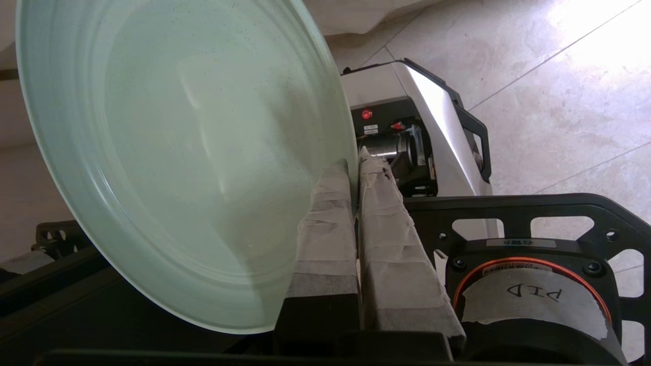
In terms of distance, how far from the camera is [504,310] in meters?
0.19

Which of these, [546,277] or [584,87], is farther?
[584,87]

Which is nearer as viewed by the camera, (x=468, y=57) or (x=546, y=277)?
(x=546, y=277)

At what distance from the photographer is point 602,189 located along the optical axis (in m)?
0.96

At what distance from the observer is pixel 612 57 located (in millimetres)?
851

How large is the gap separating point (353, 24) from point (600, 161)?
0.82 meters

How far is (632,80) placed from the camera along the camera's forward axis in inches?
33.47

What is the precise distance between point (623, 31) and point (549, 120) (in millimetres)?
257

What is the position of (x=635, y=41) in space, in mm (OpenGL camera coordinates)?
(775, 359, -821)

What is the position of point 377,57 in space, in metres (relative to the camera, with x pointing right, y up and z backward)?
(0.169, 0.433, -1.112)

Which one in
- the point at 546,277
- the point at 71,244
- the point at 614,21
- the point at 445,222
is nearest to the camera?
the point at 546,277

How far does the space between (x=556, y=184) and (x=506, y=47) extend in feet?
1.47

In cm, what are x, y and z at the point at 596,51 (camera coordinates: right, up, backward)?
(70.9, 35.3, -85.9)

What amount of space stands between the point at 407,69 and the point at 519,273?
72.1 centimetres

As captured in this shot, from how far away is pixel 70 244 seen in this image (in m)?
0.56

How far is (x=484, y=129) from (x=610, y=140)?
0.37 meters

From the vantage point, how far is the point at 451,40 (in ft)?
3.27

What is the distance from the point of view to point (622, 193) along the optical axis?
948 millimetres

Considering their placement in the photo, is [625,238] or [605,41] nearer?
[625,238]

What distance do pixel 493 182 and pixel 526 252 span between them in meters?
0.96

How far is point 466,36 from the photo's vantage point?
97.8 cm

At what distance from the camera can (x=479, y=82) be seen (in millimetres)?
1004

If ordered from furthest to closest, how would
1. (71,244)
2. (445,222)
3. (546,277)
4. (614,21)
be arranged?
(614,21) → (71,244) → (445,222) → (546,277)
